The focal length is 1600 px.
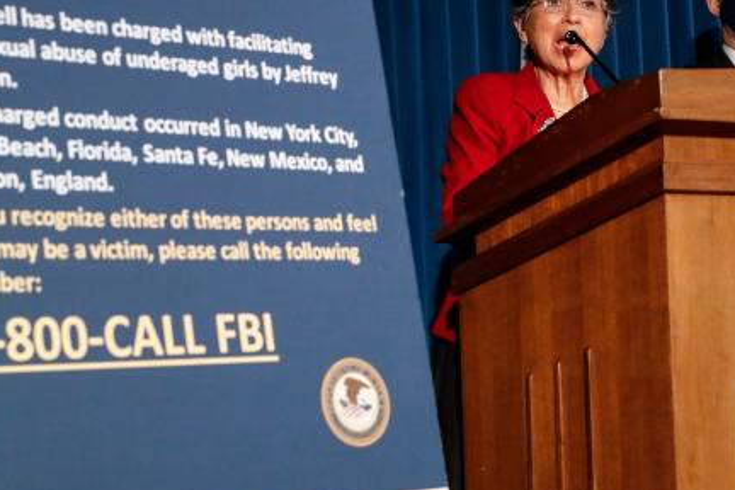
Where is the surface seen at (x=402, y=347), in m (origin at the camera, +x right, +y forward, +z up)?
(0.04, 2.01, -0.13)

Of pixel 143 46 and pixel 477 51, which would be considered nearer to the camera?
pixel 143 46

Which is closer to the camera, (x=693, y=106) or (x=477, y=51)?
(x=693, y=106)

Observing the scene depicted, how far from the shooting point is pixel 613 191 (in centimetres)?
194

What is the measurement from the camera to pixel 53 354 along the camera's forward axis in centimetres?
172

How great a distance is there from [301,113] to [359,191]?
0.13 metres

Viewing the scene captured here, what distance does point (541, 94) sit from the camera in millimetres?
3182

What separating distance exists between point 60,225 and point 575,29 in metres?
1.80

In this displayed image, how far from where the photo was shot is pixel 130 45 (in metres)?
1.88

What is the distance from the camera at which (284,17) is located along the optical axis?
2.02m

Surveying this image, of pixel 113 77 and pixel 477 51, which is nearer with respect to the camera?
pixel 113 77

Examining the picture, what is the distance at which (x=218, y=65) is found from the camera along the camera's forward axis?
6.38ft

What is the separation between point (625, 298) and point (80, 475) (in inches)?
26.5

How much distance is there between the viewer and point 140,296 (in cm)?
180

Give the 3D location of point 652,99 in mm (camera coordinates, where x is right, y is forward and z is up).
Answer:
(333, 1872, 170)

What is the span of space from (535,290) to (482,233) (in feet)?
0.79

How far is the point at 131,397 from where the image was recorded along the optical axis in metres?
1.77

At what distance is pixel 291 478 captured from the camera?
1.85m

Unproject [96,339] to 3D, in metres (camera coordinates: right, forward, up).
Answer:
(-0.30, 1.76, -0.10)

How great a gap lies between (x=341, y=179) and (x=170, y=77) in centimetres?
26

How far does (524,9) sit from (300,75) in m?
1.50
